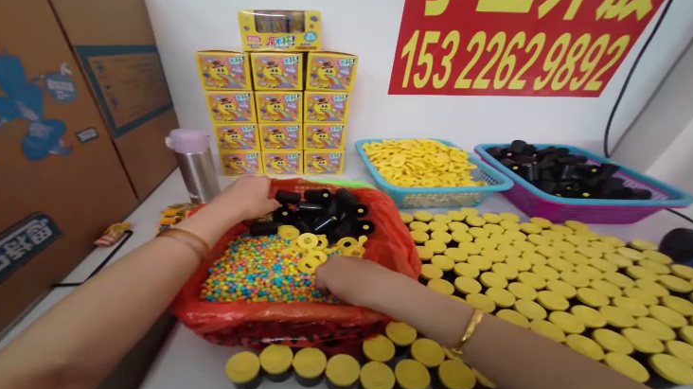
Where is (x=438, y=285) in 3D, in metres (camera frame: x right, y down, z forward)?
(0.116, 0.157, 0.397)

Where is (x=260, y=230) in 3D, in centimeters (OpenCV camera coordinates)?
(-14.8, 8.2, 49.9)

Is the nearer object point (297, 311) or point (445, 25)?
point (297, 311)

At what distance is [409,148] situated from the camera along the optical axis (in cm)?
73.9

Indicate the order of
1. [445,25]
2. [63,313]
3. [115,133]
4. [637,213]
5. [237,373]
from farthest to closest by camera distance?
1. [445,25]
2. [637,213]
3. [115,133]
4. [237,373]
5. [63,313]

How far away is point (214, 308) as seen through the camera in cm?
28.0

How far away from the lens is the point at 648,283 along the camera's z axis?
0.440 metres

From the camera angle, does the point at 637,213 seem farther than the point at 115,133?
Yes

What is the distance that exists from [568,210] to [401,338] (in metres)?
0.467

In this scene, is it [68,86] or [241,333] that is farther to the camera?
[68,86]

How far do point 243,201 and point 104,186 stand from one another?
1.032ft

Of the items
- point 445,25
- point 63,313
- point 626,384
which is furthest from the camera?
point 445,25

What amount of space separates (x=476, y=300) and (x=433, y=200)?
0.982ft

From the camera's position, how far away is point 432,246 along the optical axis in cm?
47.5

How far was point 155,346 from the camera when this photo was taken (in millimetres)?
311

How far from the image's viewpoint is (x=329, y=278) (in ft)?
1.056

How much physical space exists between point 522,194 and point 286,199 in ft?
1.521

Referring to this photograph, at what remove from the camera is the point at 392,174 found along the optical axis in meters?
0.671

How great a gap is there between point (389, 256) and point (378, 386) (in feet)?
0.566

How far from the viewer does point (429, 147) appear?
75.9 cm

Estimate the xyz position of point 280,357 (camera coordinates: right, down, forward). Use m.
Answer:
(-0.065, 0.214, 0.287)

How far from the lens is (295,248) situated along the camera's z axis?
45.2 cm

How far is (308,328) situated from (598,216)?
0.603 metres
